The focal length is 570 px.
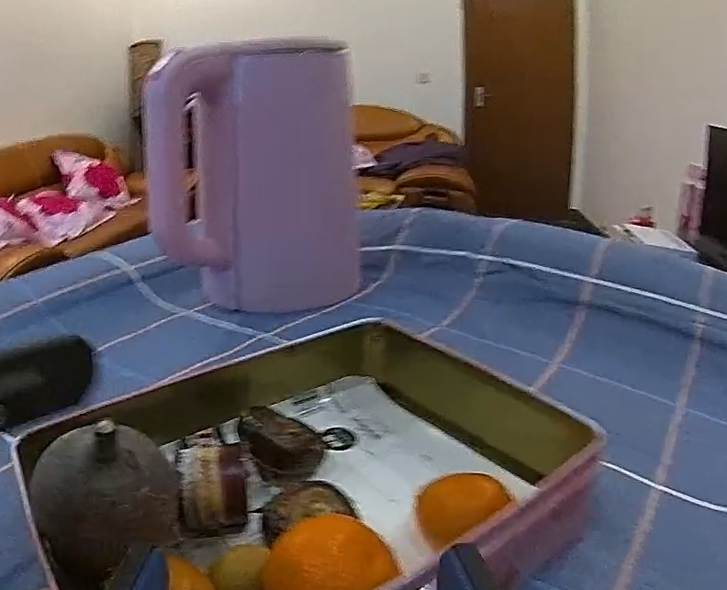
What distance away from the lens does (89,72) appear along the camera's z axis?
3.557 metres

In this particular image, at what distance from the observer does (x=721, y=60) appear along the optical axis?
1.910 meters

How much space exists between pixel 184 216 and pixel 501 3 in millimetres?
4325

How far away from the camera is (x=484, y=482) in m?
0.200

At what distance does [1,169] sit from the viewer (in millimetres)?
2461

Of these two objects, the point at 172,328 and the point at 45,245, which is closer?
the point at 172,328

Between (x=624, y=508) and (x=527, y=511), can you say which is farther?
(x=624, y=508)

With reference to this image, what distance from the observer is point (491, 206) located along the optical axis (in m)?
4.405

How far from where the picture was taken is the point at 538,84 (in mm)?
4061

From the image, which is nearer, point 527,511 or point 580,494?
point 527,511

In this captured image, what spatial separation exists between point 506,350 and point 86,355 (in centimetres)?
30.2

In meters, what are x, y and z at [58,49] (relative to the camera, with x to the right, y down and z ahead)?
(-1.971, -1.792, 3.192)

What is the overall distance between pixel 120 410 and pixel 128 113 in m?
4.532

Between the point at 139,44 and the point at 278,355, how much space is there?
4714 millimetres

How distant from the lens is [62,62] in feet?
10.650

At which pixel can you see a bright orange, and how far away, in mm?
[328, 570], 148 mm

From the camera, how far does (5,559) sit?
0.181 m

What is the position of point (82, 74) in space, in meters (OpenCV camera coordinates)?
(-1.917, -1.676, 3.474)
